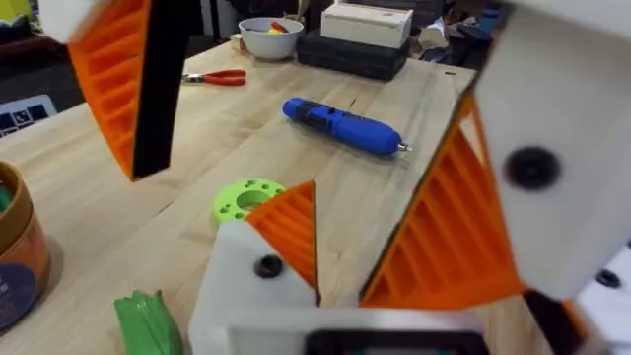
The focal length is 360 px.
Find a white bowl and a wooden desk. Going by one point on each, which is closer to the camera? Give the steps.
White bowl: at (271, 36), depth: about 79.7 cm
Wooden desk: at (89, 169), depth: about 47.7 cm
Comparison: 47.7 < 79.7
Closer: wooden desk
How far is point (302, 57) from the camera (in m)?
0.842
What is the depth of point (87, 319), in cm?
30.6
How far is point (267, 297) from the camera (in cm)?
12.0
